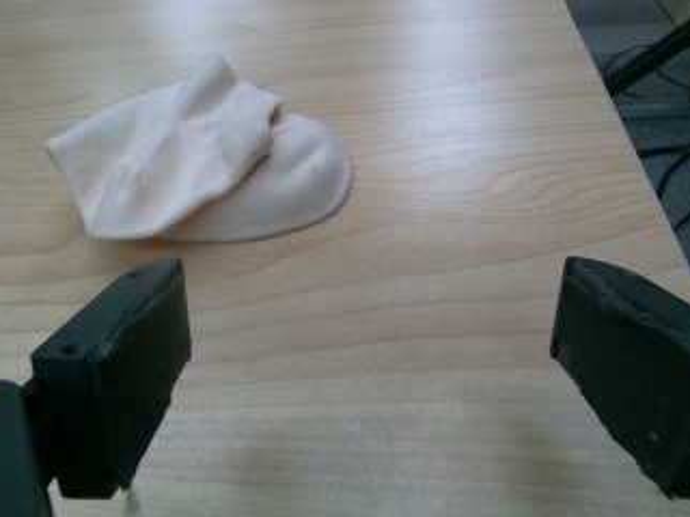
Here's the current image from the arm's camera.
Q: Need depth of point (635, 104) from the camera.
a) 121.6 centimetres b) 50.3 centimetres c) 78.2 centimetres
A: a)
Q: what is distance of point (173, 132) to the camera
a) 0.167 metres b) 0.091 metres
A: a)
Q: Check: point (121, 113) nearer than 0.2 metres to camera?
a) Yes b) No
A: a)
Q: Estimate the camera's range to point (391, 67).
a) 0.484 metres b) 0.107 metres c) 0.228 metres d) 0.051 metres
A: c)
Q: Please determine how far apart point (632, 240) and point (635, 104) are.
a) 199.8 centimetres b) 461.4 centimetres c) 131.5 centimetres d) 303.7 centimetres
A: c)
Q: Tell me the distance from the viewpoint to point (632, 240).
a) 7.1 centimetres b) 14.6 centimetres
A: b)
